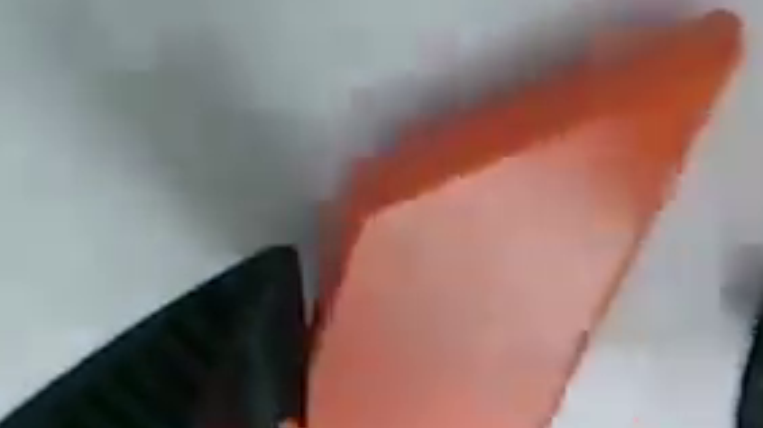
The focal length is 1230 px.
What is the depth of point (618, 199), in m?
0.120
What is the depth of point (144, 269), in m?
0.134
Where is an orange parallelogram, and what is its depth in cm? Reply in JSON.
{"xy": [507, 280], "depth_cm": 12.6}
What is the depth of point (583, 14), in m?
0.116
